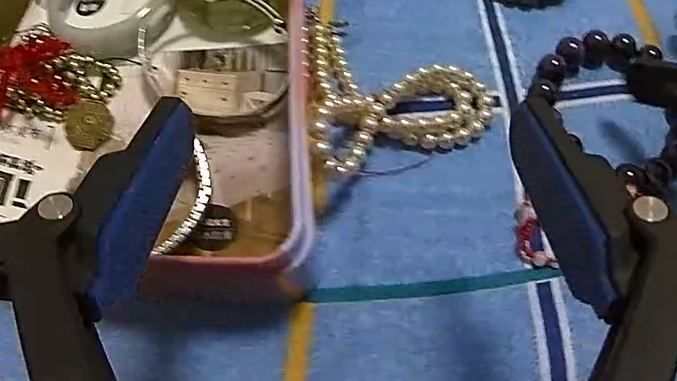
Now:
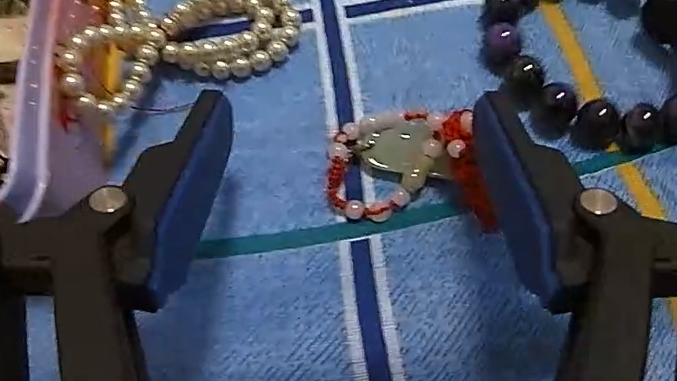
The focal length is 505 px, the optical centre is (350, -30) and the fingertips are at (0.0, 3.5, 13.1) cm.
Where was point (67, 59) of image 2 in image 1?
[318, 127]
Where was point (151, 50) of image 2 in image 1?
[373, 121]
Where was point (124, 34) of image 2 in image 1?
[349, 106]
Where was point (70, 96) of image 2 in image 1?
[318, 159]
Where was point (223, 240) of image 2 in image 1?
[435, 282]
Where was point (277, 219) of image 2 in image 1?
[477, 265]
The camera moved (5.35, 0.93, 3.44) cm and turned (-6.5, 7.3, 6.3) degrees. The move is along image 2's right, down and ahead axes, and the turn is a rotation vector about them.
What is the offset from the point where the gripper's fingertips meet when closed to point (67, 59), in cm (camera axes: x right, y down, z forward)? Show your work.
Match in image 1: (318, 127)
Lens distortion: too large to triangulate
Depth by eye ≈ 12.4 cm
Right of the camera ≈ -7.9 cm
Down from the camera ≈ 2.5 cm
From the fingertips = (right, down, depth) - fingertips = (-7.9, 2.5, 12.4) - (0.0, 3.5, 13.1) = (-7.9, -1.0, -0.7) cm
If I closed now, would that point be between the fingertips? no
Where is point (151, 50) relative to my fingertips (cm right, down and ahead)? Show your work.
Match in image 1: (373, 121)
Lens distortion: too large to triangulate
Depth by eye ≈ 15.0 cm
Right of the camera ≈ -6.3 cm
Down from the camera ≈ 2.5 cm
From the fingertips = (right, down, depth) - fingertips = (-6.3, 2.5, 15.0) - (0.0, 3.5, 13.1) = (-6.3, -1.0, 1.9) cm
If I closed now, would that point be between the fingertips? no
